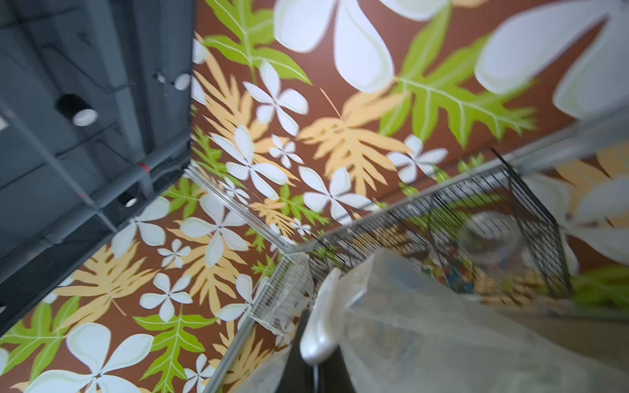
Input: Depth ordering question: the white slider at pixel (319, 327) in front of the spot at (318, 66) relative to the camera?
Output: Yes.
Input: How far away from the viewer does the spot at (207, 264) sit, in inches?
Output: Approximately 32.2 in.
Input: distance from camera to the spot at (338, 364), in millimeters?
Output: Approximately 65 mm.
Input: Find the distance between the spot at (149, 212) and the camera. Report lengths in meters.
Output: Approximately 0.771 m.
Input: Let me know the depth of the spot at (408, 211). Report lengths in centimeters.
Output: Approximately 47.7 cm.
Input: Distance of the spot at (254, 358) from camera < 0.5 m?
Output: No.
